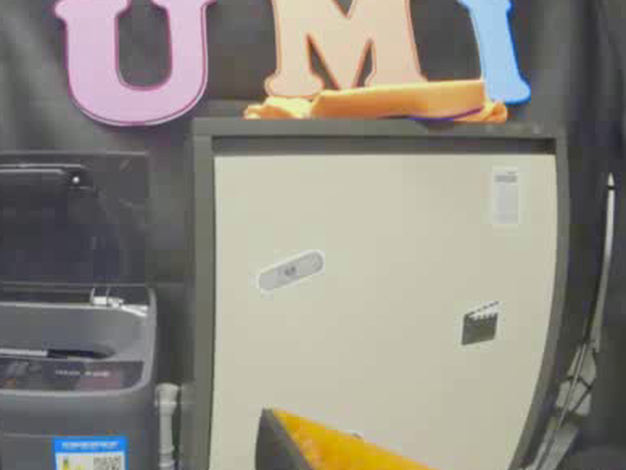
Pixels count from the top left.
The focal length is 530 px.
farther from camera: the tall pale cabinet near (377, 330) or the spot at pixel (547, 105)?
spot at pixel (547, 105)
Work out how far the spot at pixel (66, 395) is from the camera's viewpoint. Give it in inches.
15.4
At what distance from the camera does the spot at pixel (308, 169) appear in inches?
16.6
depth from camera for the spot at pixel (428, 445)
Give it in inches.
19.7
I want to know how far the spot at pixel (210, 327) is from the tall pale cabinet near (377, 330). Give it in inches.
5.8
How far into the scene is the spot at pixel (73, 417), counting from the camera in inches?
15.4
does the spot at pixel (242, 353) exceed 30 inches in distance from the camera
no
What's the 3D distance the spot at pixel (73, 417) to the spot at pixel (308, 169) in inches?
12.2
